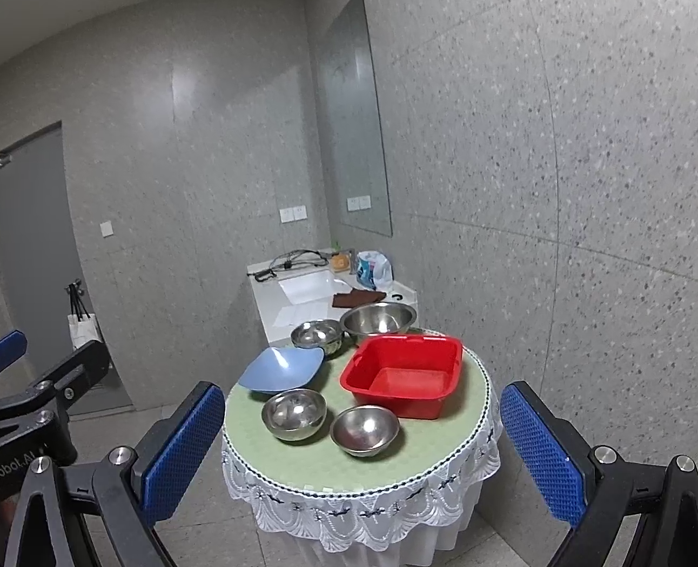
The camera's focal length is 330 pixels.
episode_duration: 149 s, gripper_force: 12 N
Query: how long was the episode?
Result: The episode lasted 149 s.
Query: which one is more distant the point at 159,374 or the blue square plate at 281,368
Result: The point at 159,374 is deeper.
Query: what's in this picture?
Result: A robot gripper's view of a grey-walled room with a round table holding metal bowls, a blue dish and a red basin, next to a white sink counter.
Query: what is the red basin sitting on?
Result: The red basin is on the table with the green top and lacy white cloth.
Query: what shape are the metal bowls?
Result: round
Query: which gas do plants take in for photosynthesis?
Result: carbon dioxide
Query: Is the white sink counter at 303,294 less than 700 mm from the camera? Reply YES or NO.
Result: NO.
